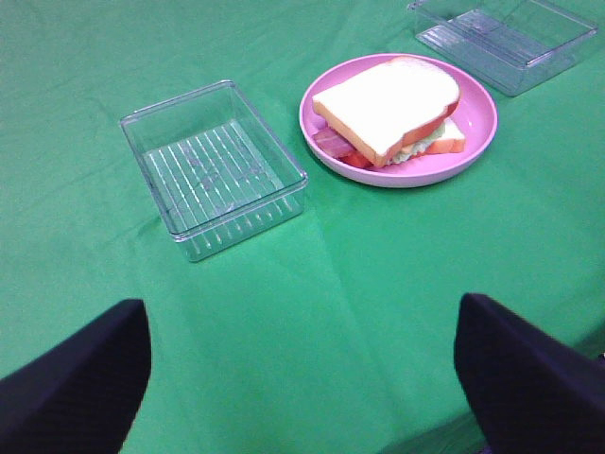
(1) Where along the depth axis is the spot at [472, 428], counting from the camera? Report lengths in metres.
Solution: 0.345
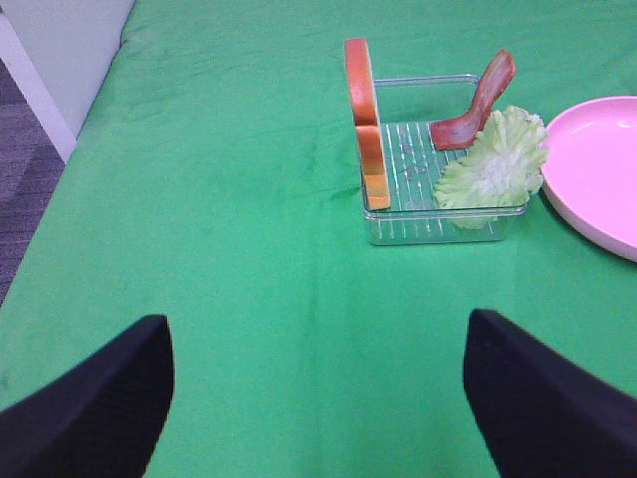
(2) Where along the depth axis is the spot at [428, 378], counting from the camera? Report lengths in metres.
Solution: 0.363
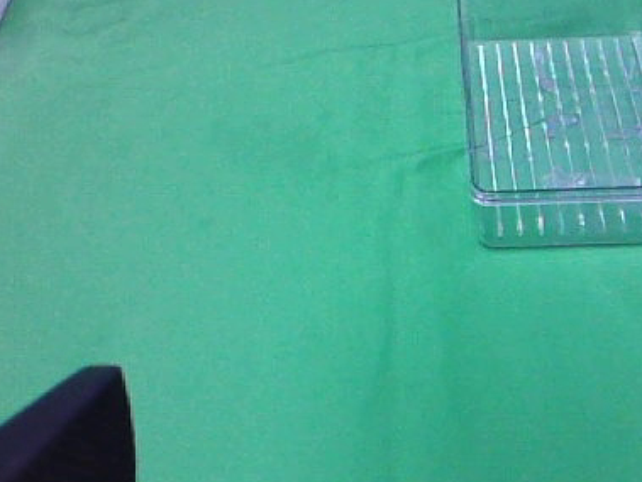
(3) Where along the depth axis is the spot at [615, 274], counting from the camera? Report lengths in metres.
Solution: 0.419
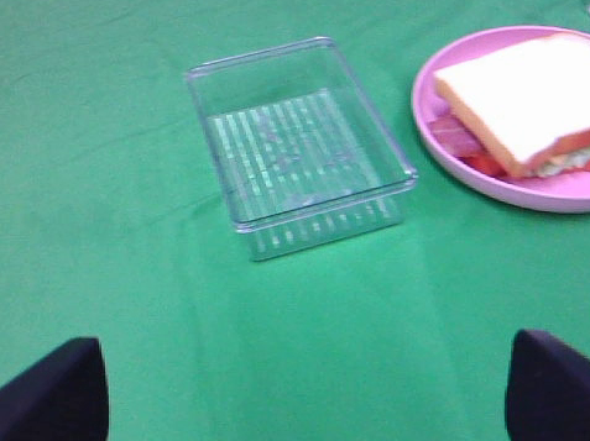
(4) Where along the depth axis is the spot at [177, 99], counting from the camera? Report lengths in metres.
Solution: 0.574
